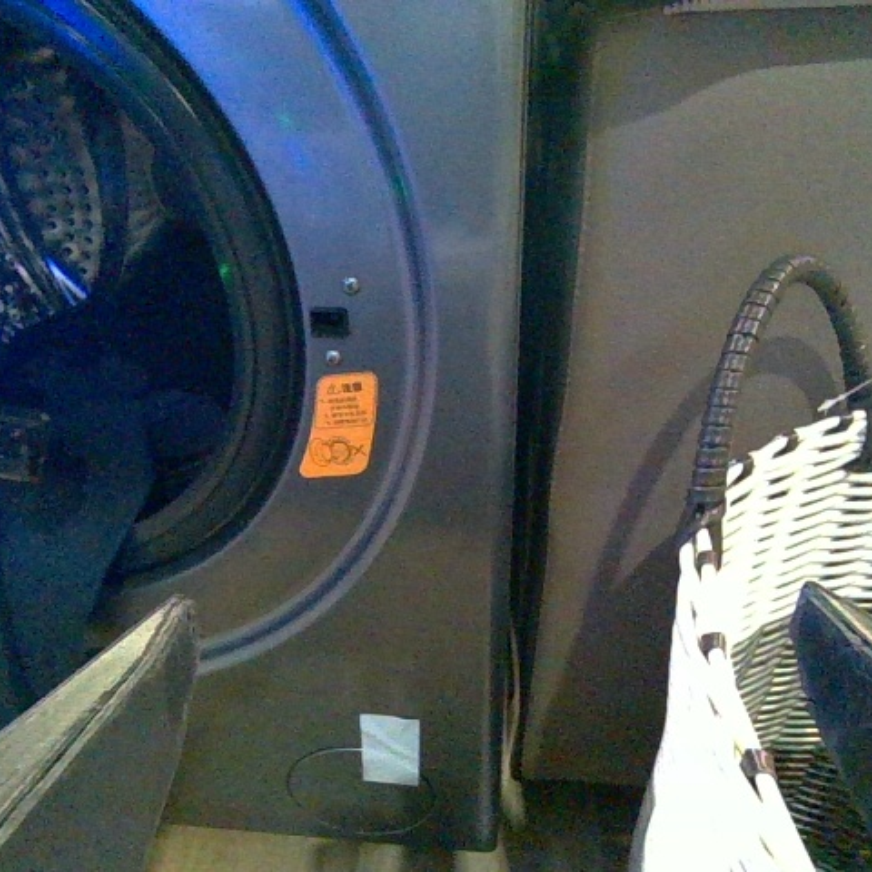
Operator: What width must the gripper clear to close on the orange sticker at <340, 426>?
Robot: about 3.2 centimeters
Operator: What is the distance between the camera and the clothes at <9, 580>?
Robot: about 44.3 centimeters
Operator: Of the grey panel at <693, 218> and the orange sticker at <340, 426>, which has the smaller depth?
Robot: the grey panel
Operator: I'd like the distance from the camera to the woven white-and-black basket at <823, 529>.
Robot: about 35.8 centimeters
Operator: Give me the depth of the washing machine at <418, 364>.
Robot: about 35.1 centimeters
